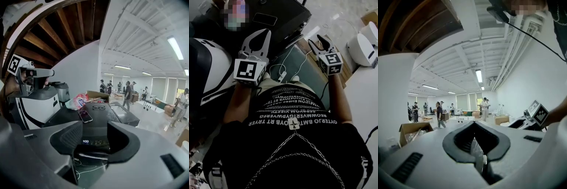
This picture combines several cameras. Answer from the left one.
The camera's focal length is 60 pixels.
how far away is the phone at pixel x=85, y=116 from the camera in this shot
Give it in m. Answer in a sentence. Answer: Measured from the camera, the phone at pixel x=85, y=116 is 0.474 m away.
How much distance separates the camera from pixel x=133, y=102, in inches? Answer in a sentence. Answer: In this image, the depth of pixel x=133, y=102 is roughly 148.7 in.
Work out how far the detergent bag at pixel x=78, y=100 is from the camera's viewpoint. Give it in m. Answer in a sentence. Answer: The detergent bag at pixel x=78, y=100 sits 0.587 m from the camera.
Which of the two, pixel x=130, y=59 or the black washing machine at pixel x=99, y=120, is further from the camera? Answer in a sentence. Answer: Of the two, pixel x=130, y=59 and the black washing machine at pixel x=99, y=120, the farther is pixel x=130, y=59.
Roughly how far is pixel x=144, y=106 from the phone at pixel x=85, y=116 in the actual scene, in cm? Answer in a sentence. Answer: The segment joining pixel x=144, y=106 and the phone at pixel x=85, y=116 has a length of 304.5 cm.
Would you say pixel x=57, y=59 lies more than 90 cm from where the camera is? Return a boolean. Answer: True
